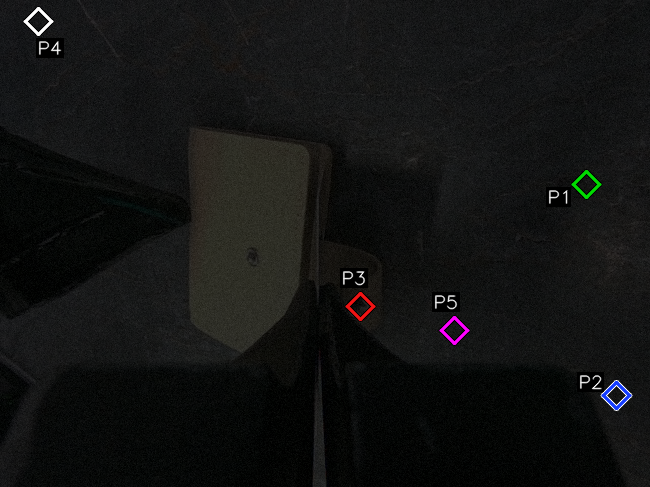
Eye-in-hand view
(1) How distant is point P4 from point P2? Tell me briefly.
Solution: Around 36.0 centimeters.
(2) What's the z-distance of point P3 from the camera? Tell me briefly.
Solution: 15.9 centimeters or so.
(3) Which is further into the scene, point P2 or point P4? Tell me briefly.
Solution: Looks like point P4.
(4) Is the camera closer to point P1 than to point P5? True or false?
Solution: true
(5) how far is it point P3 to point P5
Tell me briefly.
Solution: ~3.9 centimeters
